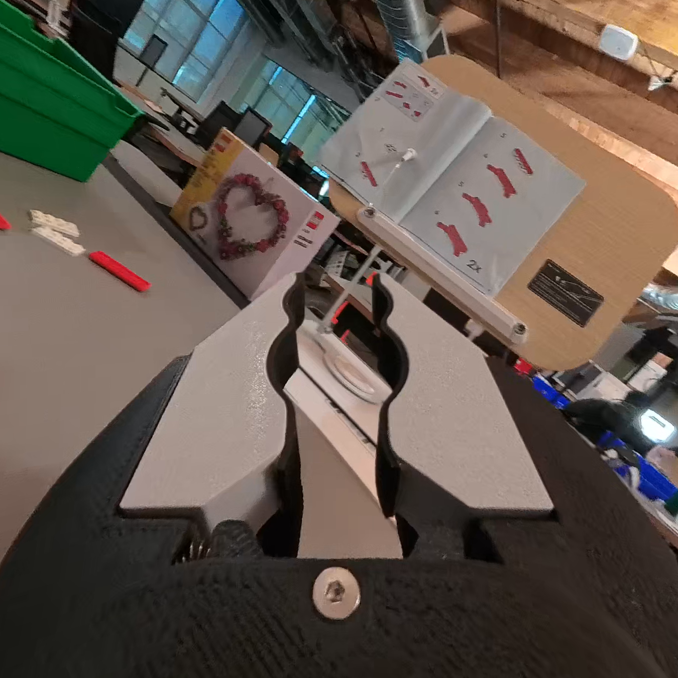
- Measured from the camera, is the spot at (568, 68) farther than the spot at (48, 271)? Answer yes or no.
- Yes.
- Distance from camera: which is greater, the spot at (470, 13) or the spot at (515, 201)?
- That's the spot at (470, 13).
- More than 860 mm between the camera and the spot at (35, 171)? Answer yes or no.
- No.
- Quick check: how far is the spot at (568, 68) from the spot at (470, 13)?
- Roughly 1256 mm.
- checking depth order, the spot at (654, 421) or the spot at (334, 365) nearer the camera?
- It looks like the spot at (334, 365) is nearer.
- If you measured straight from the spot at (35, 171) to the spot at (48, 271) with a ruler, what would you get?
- My estimate is 193 mm.
